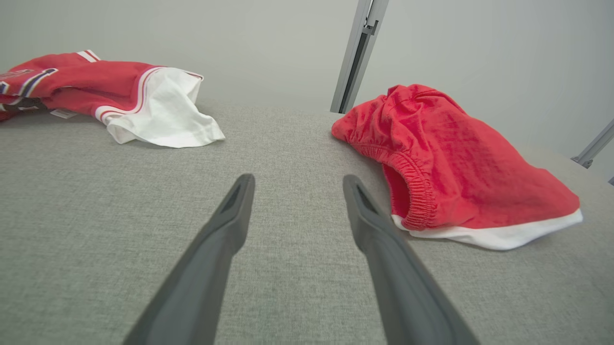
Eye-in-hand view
(1) Tell me how far into the scene pixel <118, 210> sits, measured from the camera.
A) 179 millimetres
B) 105 millimetres
C) 62 millimetres
D) 36 millimetres
Solution: A
(2) Tell me how far it is between pixel <413, 166> and pixel <330, 90>.
A) 541 millimetres
B) 1088 millimetres
Solution: A
(3) please estimate depth for pixel <427, 303>
A) 113 millimetres
B) 56 millimetres
C) 161 millimetres
D) 79 millimetres
Solution: B
